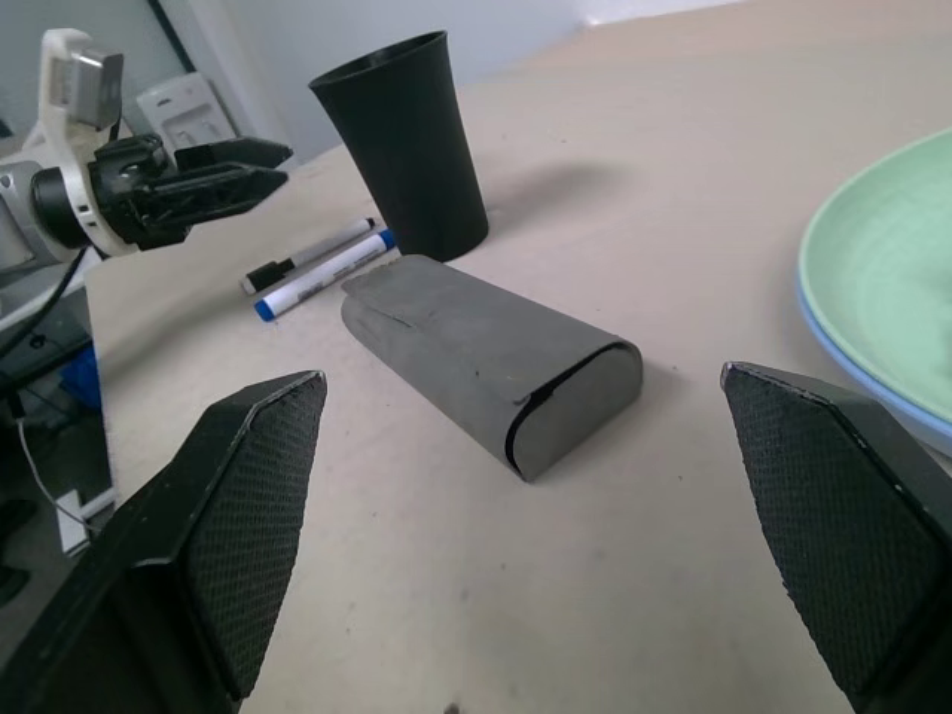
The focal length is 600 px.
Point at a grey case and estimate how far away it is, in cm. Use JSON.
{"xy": [530, 378], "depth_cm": 19.7}
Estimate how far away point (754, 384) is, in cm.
9.0
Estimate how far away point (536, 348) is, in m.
0.21
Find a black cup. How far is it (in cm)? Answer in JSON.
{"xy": [391, 104], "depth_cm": 30.4}
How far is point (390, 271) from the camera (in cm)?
31.2
